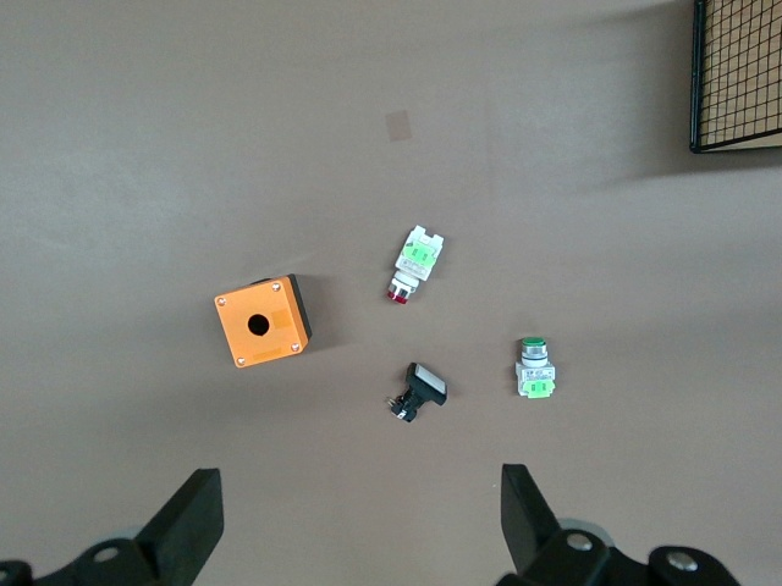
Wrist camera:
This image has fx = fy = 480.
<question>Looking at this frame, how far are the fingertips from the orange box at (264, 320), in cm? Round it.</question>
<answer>Around 35 centimetres.</answer>
